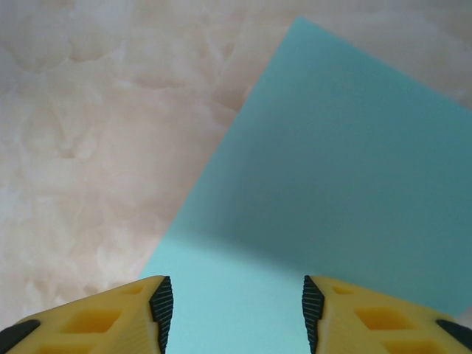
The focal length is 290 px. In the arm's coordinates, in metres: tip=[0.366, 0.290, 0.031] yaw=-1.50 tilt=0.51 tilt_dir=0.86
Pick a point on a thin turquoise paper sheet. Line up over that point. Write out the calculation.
Thin turquoise paper sheet: pixel (338, 176)
Going straight down, the gripper lands at: (256, 266)
Error right in the picture ≈ 0.029 m
Error up in the picture ≈ 0.036 m
Picture right, in the arm's axes = (cos(yaw), sin(yaw)) = (cos(-1.50), sin(-1.50)) = (0.071, -0.997)
Picture up, in the arm's axes = (-sin(yaw), cos(yaw)) = (0.997, 0.071)
Move = error right × picture right + error up × picture up = 0.029 × (0.071, -0.997) + 0.036 × (0.997, 0.071) = (0.038, -0.026) m
Target = tip + move = (0.366, 0.290) + (0.038, -0.026) = (0.404, 0.264) m
Distance to move = √(0.038² + (-0.026)²) = 0.046 m
Lined up before the move (within 0.02 m)? 0.046 ≥ 0.02, so no
